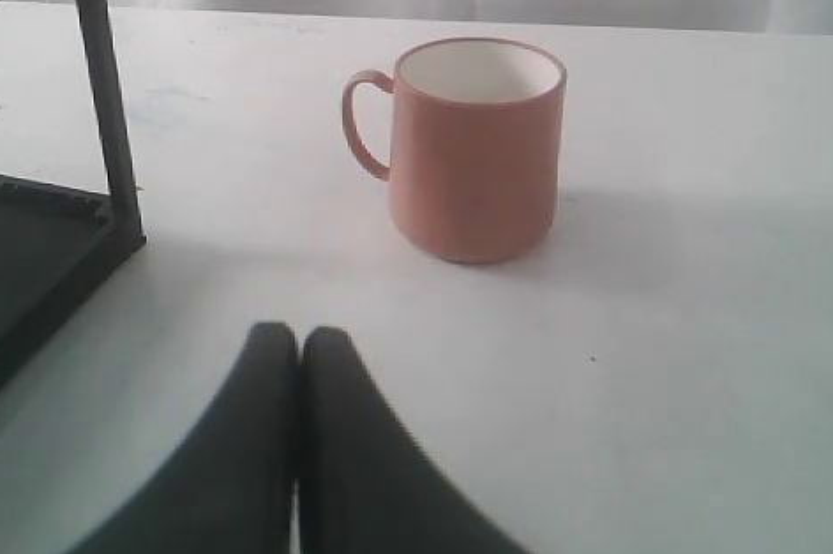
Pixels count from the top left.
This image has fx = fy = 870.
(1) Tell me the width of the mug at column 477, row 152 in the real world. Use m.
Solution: 0.112
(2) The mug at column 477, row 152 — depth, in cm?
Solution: 39.9
